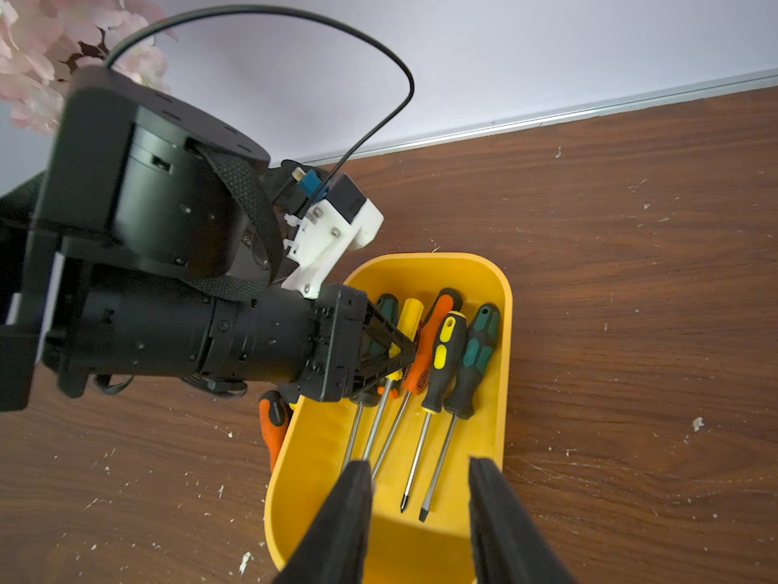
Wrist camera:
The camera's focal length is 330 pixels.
tool-frame move to the yellow plastic storage box @ <417, 552> (mm; use signs: + is left and down and forward): (-8, 188, 78)
the small screwdriver @ <483, 329> horizontal offset from tool tip (mm; positive means left): -69
